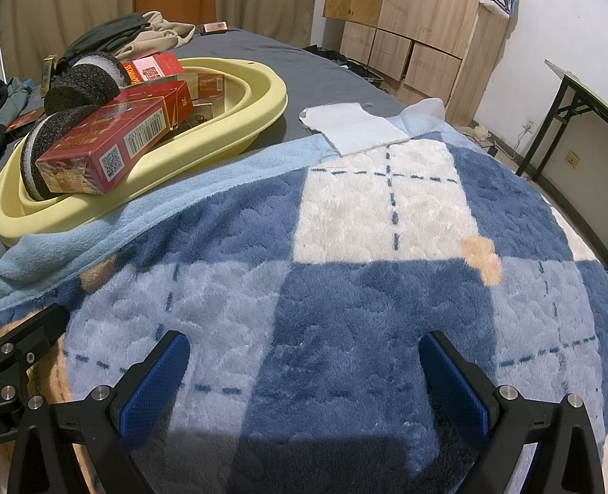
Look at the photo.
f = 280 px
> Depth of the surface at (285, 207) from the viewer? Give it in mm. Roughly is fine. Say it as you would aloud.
One hundred forty-five millimetres
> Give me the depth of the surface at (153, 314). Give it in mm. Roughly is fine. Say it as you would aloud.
One hundred seven millimetres
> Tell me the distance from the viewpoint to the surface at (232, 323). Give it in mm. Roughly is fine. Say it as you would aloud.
One hundred seven millimetres
